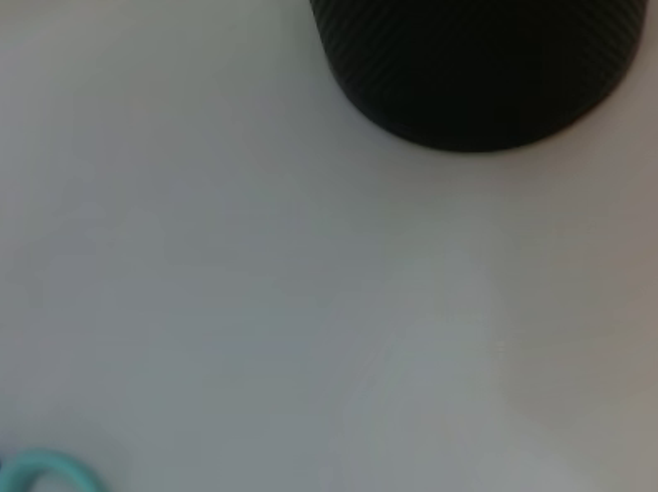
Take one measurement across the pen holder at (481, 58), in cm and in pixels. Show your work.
True size ≈ 6.9 cm
Edge pixels: (332, 72), (627, 72)
Apparent size = 627 - 332 = 295 px
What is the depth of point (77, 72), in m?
0.256
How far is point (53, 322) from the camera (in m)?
0.235
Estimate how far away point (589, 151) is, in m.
0.236
